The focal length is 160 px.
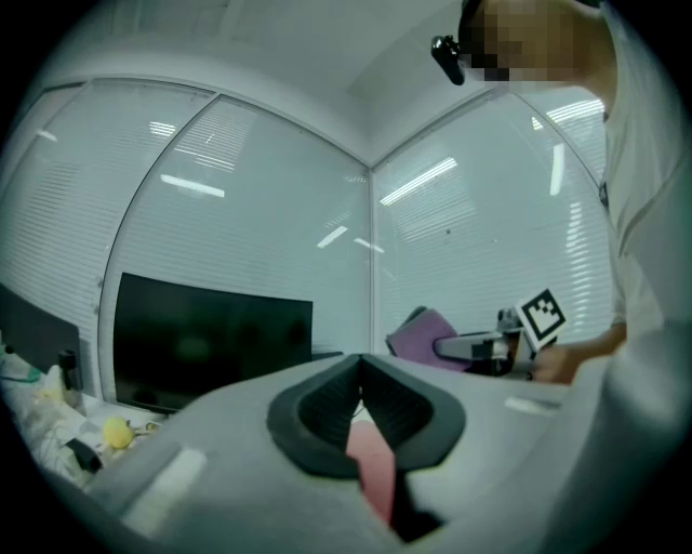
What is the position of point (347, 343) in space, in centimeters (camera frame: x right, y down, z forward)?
(-3.1, 37.9, 87.0)

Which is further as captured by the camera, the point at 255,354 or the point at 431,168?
the point at 431,168

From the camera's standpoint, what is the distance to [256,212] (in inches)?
26.74

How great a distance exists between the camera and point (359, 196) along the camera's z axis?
114.9 centimetres

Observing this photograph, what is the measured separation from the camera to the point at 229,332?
1.332 ft

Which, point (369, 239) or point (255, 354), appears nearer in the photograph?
point (255, 354)

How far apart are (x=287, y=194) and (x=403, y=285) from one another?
32.05 inches

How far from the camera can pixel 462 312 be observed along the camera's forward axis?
0.628 metres

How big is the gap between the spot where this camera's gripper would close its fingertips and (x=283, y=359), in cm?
49.4

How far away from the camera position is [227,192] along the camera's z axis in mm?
598

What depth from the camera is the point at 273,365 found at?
0.457m

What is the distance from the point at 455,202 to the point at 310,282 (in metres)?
0.847

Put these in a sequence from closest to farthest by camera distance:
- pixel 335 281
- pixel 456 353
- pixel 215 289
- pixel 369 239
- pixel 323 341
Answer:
pixel 456 353 < pixel 215 289 < pixel 323 341 < pixel 335 281 < pixel 369 239

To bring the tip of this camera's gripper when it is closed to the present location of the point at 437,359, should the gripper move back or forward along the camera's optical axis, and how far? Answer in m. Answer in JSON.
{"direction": "forward", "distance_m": 0.111}

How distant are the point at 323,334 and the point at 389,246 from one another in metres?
0.661

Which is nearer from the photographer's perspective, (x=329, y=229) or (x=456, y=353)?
(x=456, y=353)

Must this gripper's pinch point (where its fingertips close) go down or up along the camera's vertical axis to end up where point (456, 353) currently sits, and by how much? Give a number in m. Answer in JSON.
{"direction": "down", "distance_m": 0.061}

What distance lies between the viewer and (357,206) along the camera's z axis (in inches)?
43.87

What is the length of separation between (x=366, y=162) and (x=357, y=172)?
201 millimetres

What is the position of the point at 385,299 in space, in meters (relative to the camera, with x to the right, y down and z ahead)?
(0.195, 0.142, 0.970)

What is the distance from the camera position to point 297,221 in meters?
0.809

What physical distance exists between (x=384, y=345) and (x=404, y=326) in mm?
728

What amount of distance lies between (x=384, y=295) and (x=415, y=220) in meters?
0.491

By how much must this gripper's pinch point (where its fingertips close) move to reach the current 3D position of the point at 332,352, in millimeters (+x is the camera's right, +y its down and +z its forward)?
(-110, 322, 643)

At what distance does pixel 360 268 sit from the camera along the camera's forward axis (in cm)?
102.3

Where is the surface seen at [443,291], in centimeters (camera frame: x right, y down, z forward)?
(42.6, 7.5, 70.9)

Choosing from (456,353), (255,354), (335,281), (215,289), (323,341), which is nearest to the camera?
(456,353)
